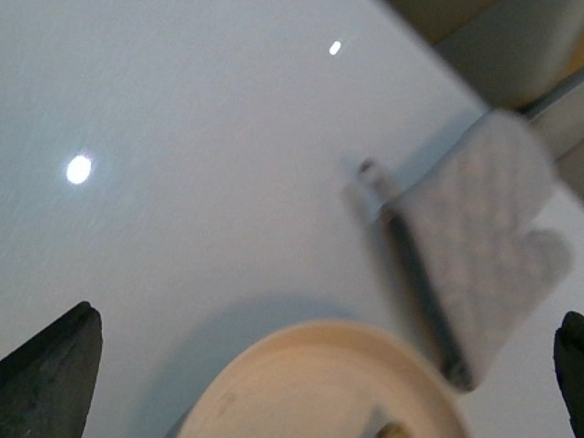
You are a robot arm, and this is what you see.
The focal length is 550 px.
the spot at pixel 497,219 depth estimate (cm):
47
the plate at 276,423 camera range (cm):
31
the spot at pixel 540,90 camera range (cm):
64
